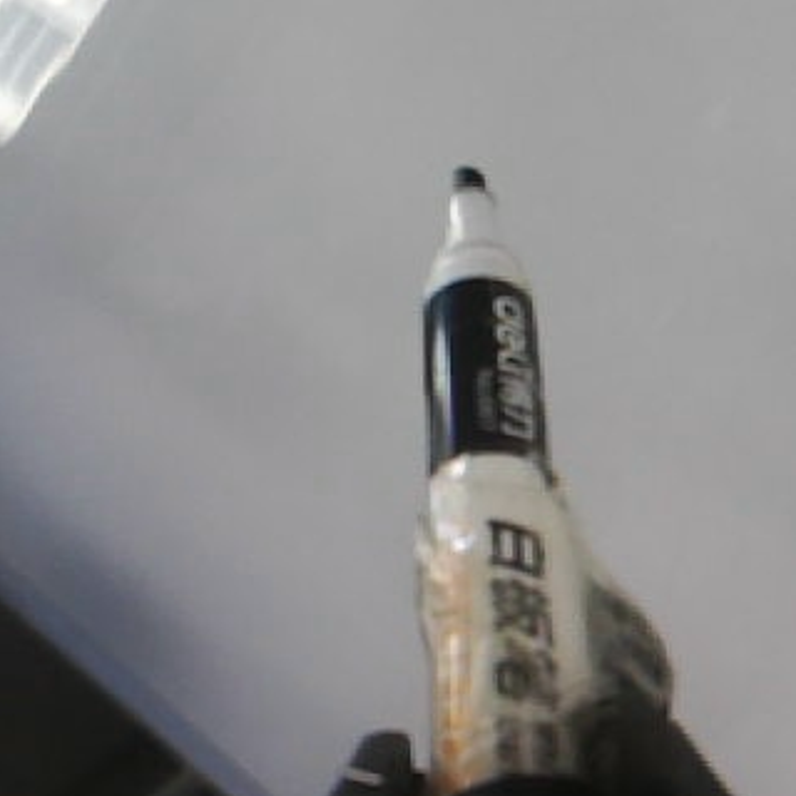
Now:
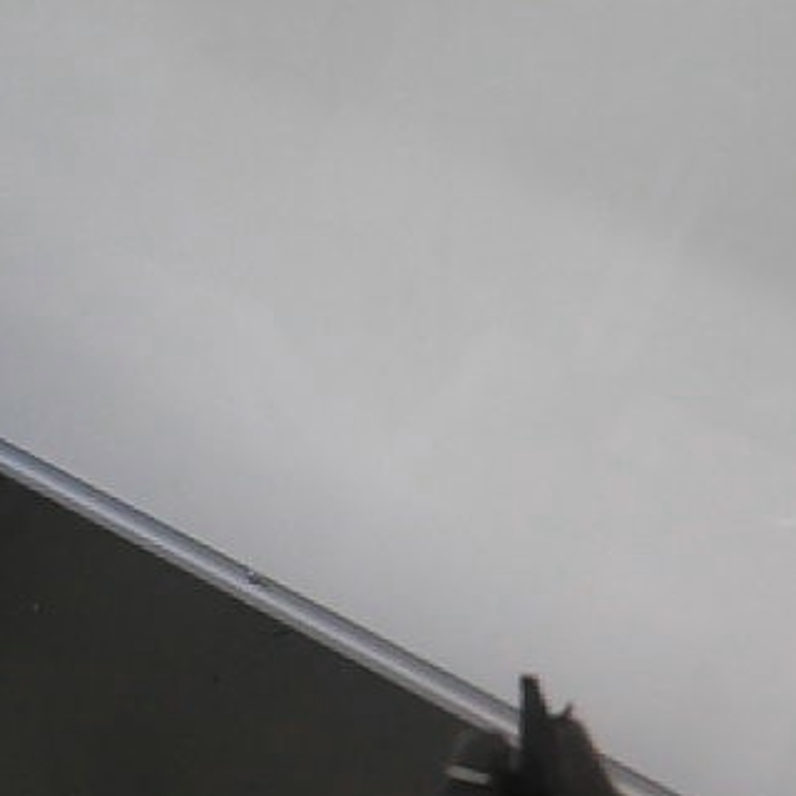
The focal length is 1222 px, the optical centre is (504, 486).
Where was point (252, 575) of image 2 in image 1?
out of view
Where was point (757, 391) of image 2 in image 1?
out of view
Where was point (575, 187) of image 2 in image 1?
out of view
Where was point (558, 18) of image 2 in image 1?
out of view
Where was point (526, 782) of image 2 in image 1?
on the gripper
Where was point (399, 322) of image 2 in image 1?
out of view
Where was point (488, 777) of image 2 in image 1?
on the gripper
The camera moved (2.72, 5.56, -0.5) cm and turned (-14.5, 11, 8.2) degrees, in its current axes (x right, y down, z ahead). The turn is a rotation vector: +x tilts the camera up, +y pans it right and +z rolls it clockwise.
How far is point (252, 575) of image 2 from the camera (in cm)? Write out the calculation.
In image 1: out of view, so can't triangulate
Depth by eye ≈ 50.7 cm
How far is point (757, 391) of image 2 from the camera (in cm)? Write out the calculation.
In image 1: out of view, so can't triangulate
Depth by eye ≈ 36.2 cm
